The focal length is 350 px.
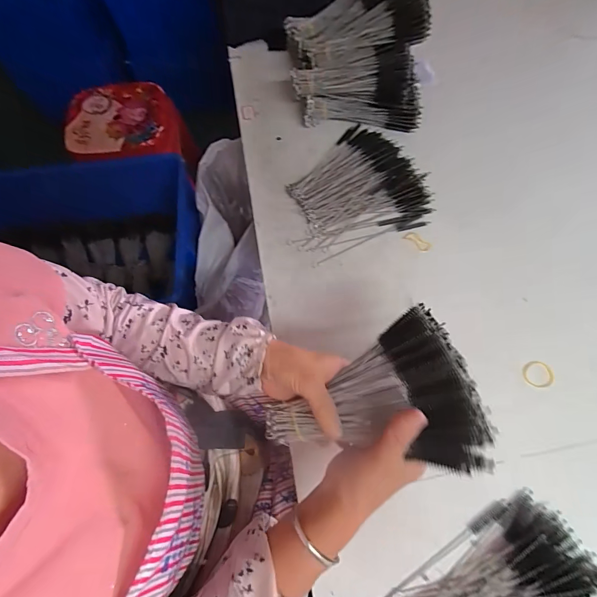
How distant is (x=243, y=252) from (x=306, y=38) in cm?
42.7

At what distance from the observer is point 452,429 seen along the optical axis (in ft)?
0.926

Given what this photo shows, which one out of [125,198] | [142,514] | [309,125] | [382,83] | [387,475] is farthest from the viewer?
[125,198]

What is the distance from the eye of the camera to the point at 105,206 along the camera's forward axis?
1001 millimetres

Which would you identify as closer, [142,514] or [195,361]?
[142,514]

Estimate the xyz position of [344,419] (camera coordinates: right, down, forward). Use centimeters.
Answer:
(4.5, 11.8, 33.8)

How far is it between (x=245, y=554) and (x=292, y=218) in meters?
0.449

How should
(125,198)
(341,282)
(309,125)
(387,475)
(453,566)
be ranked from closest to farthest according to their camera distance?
1. (387,475)
2. (453,566)
3. (341,282)
4. (309,125)
5. (125,198)

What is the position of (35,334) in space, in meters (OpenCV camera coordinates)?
(-0.177, 0.024, 0.245)

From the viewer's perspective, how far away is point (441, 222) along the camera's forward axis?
0.554 meters

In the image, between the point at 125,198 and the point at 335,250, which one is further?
the point at 125,198

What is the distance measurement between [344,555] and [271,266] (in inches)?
14.83

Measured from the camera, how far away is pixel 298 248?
553mm

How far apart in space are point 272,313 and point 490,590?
398 millimetres

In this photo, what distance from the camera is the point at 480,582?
347mm

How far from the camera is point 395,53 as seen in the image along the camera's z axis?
0.595m

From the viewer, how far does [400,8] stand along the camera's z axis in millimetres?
583

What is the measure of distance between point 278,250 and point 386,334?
262mm

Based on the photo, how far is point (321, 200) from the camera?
0.576m

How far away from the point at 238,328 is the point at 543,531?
1.261ft

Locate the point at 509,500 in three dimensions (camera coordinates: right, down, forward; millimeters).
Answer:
(239, 228, 384)

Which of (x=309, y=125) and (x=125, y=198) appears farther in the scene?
(x=125, y=198)

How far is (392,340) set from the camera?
337 mm
